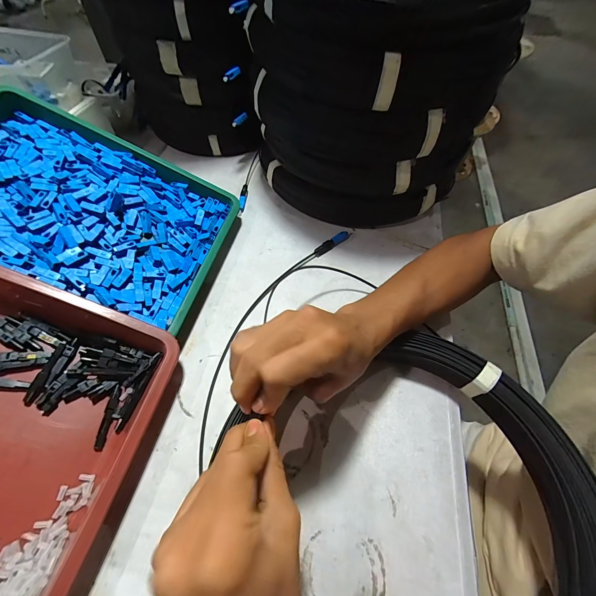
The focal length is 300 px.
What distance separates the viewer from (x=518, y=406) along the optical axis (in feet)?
0.860

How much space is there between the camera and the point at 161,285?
13.98 inches

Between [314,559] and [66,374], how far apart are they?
0.902 feet

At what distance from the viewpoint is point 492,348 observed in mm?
1166

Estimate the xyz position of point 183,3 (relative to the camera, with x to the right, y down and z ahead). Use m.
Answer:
(-0.139, -0.358, 0.363)

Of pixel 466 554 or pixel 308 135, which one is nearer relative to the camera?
pixel 466 554

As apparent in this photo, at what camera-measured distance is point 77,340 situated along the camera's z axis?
304mm

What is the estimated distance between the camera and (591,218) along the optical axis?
0.247m

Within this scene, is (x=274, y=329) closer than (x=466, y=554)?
Yes

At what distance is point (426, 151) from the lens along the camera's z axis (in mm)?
345

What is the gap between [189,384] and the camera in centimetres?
31.8

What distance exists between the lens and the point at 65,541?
23.9 cm

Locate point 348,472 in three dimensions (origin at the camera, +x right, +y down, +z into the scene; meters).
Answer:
(0.046, 0.160, 0.273)

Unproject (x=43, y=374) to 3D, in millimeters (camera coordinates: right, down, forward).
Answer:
(-240, 72, 282)

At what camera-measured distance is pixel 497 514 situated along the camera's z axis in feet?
1.057

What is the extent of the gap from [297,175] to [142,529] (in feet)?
1.357

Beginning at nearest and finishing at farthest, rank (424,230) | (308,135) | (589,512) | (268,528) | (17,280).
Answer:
(268,528)
(589,512)
(17,280)
(308,135)
(424,230)

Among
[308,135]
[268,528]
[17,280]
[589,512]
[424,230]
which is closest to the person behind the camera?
[268,528]

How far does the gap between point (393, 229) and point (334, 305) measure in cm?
16.0

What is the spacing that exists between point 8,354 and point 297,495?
0.295 meters

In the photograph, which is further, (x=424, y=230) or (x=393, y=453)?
(x=424, y=230)

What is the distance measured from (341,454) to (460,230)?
1488mm
